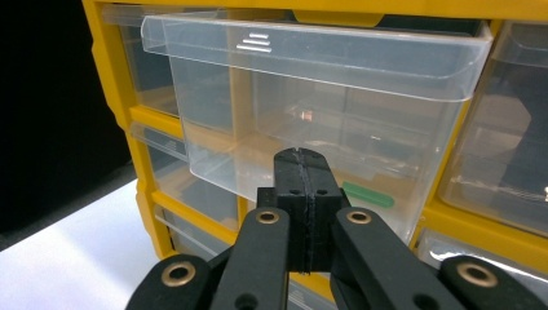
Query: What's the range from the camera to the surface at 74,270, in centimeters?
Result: 35 centimeters
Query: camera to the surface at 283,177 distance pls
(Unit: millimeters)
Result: 96 millimeters
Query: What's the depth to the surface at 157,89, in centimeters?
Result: 23 centimeters
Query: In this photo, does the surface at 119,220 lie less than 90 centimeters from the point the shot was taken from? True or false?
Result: true
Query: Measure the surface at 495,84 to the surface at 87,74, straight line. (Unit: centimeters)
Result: 136 centimeters
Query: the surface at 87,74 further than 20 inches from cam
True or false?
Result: true
